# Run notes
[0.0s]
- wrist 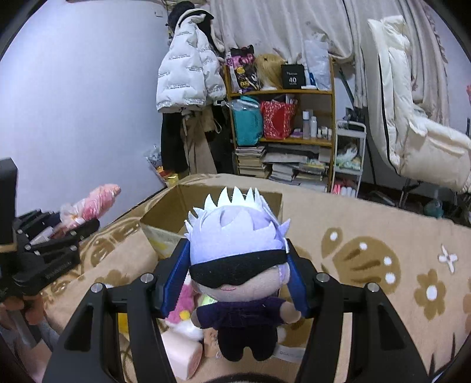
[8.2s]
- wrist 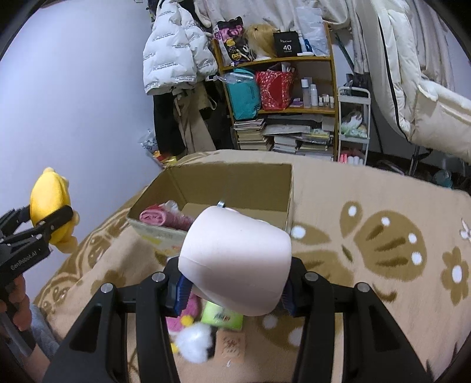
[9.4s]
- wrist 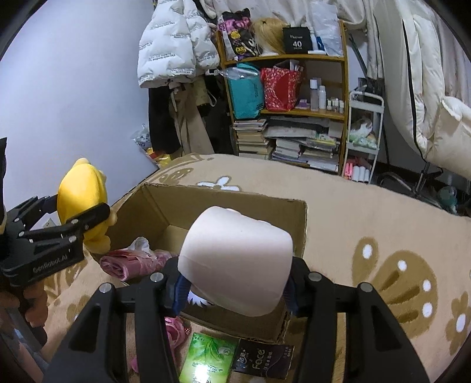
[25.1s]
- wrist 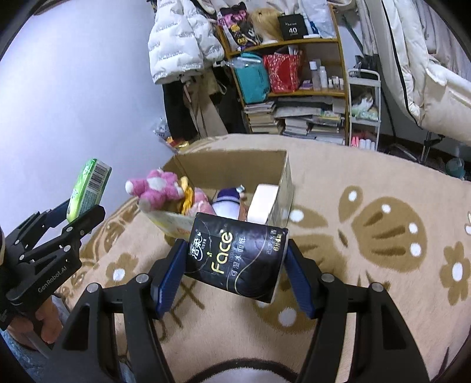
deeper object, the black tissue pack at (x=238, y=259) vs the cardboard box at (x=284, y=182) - The cardboard box
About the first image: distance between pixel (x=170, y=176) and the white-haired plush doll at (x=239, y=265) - 133 centimeters
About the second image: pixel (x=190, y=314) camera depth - 20 centimeters
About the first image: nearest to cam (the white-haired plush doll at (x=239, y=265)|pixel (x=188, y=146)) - The white-haired plush doll at (x=239, y=265)
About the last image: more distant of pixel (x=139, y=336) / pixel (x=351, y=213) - Pixel (x=351, y=213)
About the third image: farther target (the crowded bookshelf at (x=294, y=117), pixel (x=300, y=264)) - The crowded bookshelf at (x=294, y=117)
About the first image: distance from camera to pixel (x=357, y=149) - 93 centimeters
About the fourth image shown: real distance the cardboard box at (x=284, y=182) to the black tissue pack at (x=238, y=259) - 17 centimeters
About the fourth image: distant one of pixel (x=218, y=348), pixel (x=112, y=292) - Pixel (x=218, y=348)
